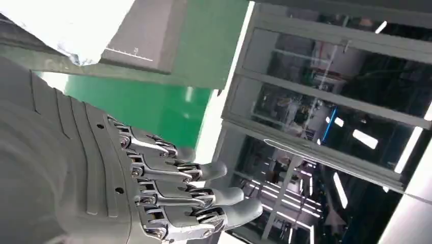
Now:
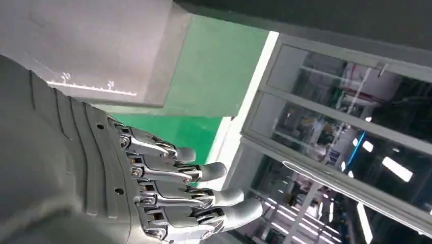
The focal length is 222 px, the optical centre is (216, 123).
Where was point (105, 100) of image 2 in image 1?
[131, 64]
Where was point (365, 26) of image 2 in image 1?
out of view
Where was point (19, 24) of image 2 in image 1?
out of view
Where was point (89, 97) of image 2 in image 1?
[121, 61]
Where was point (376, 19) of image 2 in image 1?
out of view
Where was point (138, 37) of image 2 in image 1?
[153, 11]
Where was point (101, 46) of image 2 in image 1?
[128, 17]
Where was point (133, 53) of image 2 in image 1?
[149, 24]
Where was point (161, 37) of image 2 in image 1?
[169, 11]
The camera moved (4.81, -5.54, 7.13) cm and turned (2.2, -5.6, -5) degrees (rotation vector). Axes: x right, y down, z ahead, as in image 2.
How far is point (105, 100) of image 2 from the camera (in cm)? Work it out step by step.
Match in image 1: (131, 64)
Lens distortion: small
Without the rotation = (131, 64) rotated by (-2.2, 5.6, 5) degrees = (161, 69)
Shift in x = 161 - 105 = 56 px
Pixels from centre = 161 - 216 = -55 px
Depth = (focal length * move right - pixels from centre * move ahead) / shift = (222 * 4.81 - (-55) * 7.13) / 56 = (1067.82 - (-392.15)) / 56 = 1459.97 / 56 = 26.1 cm
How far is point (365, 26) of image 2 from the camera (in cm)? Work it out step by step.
Match in image 1: out of view, so can't triangulate
Estimated depth ~ 18.3 cm
